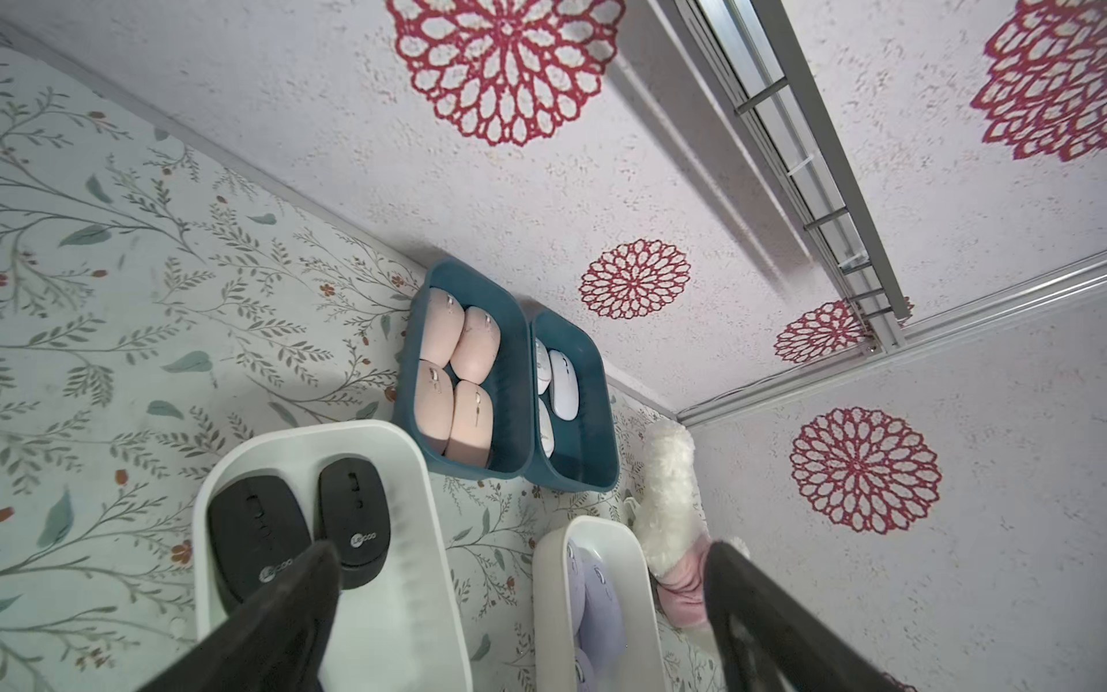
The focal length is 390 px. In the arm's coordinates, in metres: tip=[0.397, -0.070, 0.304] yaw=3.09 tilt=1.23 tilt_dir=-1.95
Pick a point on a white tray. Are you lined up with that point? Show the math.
White tray: pixel (398, 642)
Where the gripper would land, going straight down: (245, 616)
Offset right in the image ≈ 0.121 m
Offset up in the image ≈ -0.014 m
Image right, in the arm's axes = (cos(yaw), sin(yaw)) = (cos(3.09), sin(3.09)) = (-0.999, 0.052)
Image up, in the arm's axes = (-sin(yaw), cos(yaw)) = (-0.052, -0.999)
Move = offset right * image right + offset up * image up = 0.121 * (-0.999, 0.052) + (-0.014) * (-0.052, -0.999) = (-0.120, 0.020) m
Target = tip + move = (0.397, -0.070) + (-0.120, 0.020) = (0.277, -0.050) m
Distance to move = sqrt((-0.120)^2 + 0.020^2) = 0.122 m
Lined up (within 0.02 m)? 0.122 >= 0.02, so no
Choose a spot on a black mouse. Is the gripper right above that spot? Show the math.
Black mouse: pixel (355, 525)
Where the gripper would land, going straight down: (245, 616)
Offset right in the image ≈ 0.052 m
Offset up in the image ≈ 0.061 m
Image right, in the arm's axes = (cos(yaw), sin(yaw)) = (cos(3.09), sin(3.09)) = (-0.999, 0.052)
Image up, in the arm's axes = (-sin(yaw), cos(yaw)) = (-0.052, -0.999)
Move = offset right * image right + offset up * image up = 0.052 * (-0.999, 0.052) + 0.061 * (-0.052, -0.999) = (-0.055, -0.058) m
Target = tip + move = (0.397, -0.070) + (-0.055, -0.058) = (0.342, -0.128) m
Distance to move = sqrt((-0.055)^2 + (-0.058)^2) = 0.080 m
Lined up (within 0.02 m)? 0.080 >= 0.02, so no
